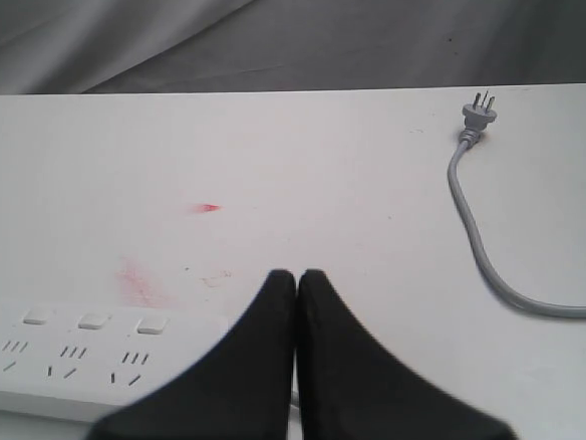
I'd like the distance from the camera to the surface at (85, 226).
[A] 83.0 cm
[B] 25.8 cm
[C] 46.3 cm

[C]

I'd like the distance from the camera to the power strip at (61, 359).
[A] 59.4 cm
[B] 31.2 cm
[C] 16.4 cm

[B]

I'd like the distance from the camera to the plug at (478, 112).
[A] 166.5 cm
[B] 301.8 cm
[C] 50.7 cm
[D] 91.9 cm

[C]

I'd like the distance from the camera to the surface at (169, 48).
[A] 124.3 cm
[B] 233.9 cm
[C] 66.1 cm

[A]

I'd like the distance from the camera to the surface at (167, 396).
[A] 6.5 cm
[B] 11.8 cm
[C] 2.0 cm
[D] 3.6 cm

[A]

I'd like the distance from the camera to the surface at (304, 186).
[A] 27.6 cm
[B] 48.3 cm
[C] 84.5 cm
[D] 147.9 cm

[B]

